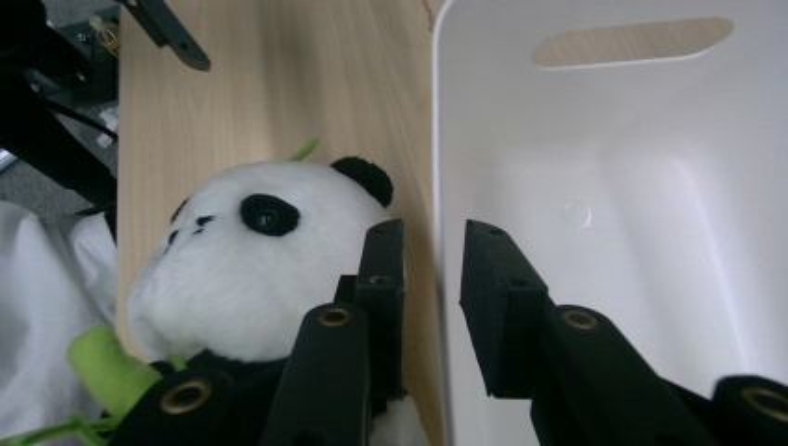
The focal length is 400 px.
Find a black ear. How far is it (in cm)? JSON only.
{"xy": [352, 166], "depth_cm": 21.8}
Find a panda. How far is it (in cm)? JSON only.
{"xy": [261, 244], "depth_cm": 16.9}
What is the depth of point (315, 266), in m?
0.17
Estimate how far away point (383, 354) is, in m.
0.08
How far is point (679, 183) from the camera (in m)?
0.24
